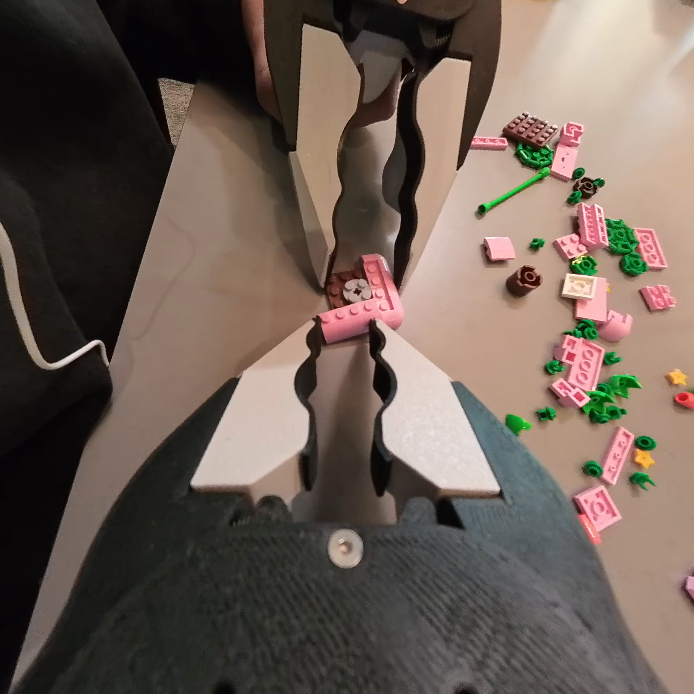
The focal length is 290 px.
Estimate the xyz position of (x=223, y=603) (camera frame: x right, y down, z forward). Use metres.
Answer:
(-0.019, 0.038, 0.044)

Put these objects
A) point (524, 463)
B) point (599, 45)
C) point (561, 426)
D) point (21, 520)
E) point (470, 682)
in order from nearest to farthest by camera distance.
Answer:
point (470, 682)
point (524, 463)
point (21, 520)
point (561, 426)
point (599, 45)

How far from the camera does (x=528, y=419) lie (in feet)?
0.523

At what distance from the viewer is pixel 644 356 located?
18.0 cm

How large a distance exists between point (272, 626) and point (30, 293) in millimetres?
150

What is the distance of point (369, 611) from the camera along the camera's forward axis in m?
0.043

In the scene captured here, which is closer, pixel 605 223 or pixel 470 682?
pixel 470 682

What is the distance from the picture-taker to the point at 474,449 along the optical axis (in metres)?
0.072

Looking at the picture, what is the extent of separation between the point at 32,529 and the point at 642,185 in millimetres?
427

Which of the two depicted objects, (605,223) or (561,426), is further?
(605,223)

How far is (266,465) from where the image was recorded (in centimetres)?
6.7

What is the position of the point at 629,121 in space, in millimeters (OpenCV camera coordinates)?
(242, -193, 249)

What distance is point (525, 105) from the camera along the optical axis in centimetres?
24.1

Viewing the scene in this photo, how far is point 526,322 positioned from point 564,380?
0.039 m

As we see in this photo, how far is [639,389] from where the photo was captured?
172mm

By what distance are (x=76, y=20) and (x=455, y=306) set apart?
0.240 m

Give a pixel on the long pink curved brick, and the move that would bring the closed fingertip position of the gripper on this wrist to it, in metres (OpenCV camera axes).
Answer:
(347,319), offset (0.000, 0.000, 0.004)

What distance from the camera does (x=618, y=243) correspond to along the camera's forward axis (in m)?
0.199
